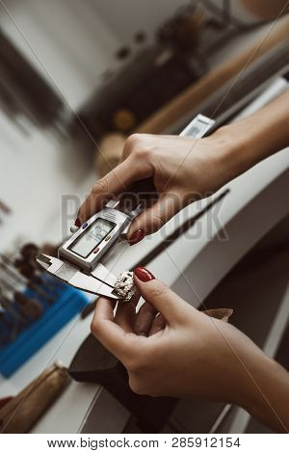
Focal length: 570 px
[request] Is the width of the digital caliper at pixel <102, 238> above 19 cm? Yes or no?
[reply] no
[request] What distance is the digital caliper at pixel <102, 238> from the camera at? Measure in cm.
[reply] Close to 53.8 cm.
